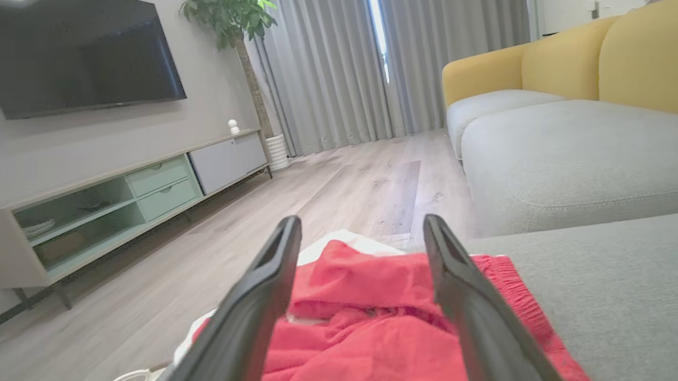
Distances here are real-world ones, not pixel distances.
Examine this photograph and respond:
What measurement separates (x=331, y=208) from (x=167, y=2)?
7.524 ft

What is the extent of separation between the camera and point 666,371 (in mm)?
167

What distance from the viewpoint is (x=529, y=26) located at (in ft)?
9.836

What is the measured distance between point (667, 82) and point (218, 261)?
1.850 meters

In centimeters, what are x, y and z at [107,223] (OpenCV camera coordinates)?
(-133.4, 19.2, 184.9)

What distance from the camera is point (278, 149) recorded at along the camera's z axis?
10.879 feet

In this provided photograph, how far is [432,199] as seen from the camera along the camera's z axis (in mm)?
1552

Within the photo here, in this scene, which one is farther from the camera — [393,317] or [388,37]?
[388,37]

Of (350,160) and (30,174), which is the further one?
(350,160)

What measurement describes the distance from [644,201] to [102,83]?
2.539m

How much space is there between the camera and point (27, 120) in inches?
64.63

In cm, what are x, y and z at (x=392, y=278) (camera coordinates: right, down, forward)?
(4.0, 6.7, 23.0)

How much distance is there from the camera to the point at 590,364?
0.619ft

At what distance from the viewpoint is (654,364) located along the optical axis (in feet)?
0.568

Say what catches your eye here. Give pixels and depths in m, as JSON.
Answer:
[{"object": "garment", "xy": [367, 338], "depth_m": 0.193}, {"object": "TV cabinet", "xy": [113, 205], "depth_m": 1.740}, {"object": "wooden floor", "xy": [335, 187], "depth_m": 2.232}]

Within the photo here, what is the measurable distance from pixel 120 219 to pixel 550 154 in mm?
2111

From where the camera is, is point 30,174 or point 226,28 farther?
point 226,28

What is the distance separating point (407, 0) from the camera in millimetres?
3223
